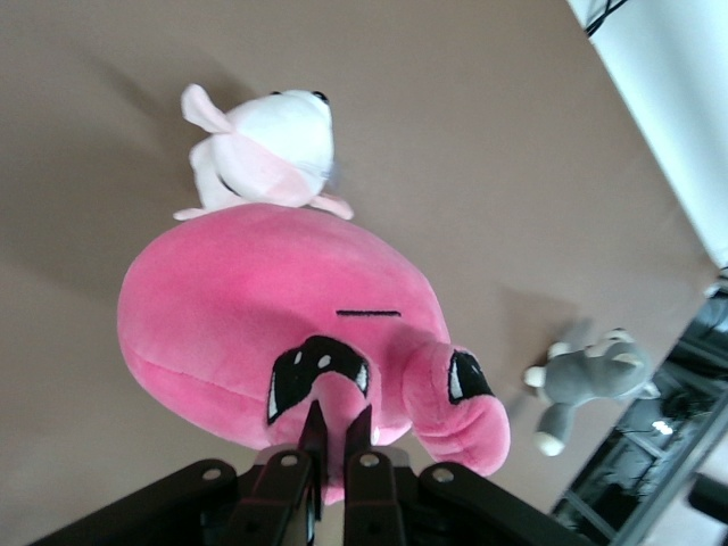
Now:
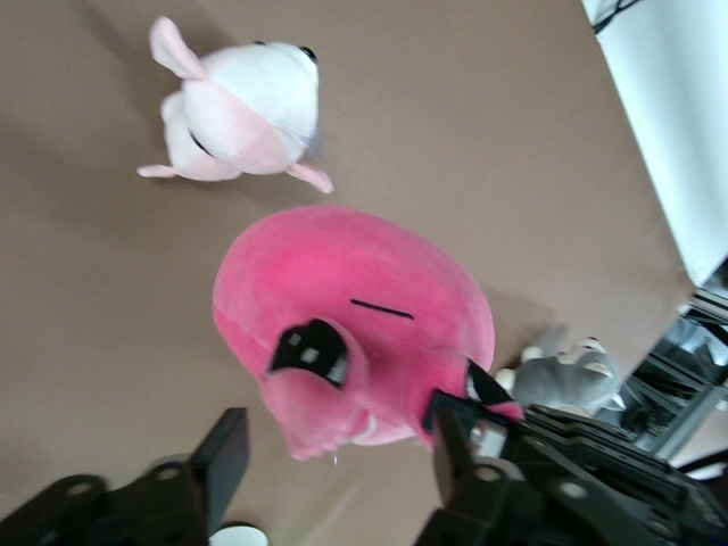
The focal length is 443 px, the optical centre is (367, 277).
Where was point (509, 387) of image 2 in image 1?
[540, 384]
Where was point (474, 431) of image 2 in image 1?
moved
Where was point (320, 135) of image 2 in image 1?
[336, 167]
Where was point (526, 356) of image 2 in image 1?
[553, 353]
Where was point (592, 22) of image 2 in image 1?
[583, 25]
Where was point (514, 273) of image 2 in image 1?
[533, 273]
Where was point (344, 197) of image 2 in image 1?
[362, 218]
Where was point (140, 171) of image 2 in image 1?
[175, 215]
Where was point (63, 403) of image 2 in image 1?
[121, 434]
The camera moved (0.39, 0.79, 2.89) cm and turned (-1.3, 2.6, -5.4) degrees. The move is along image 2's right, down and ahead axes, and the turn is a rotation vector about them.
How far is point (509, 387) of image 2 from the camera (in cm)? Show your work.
Match in image 1: (540, 384)
Lens distortion: small
Without the rotation = (540, 384) rotated by (1.3, -2.6, 5.4) degrees = (506, 386)
Disparity in x = 506 − 509 = -3 px, too small to triangulate
Depth by eye ≈ 82.0 cm
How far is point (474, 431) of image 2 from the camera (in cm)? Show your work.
Match in image 1: it moved, so can't triangulate
Depth by eye ≈ 19.8 cm
